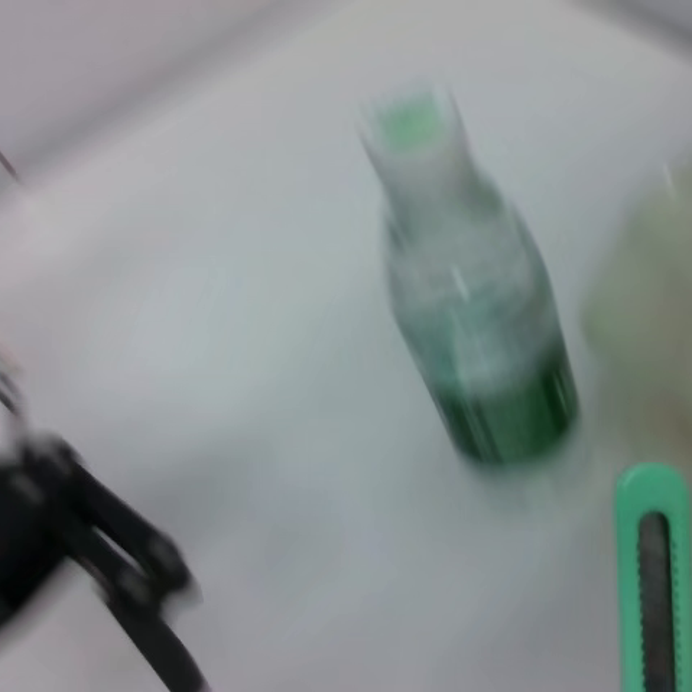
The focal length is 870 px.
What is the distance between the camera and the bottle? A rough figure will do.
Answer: 31 cm.
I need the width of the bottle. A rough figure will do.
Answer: 6 cm.
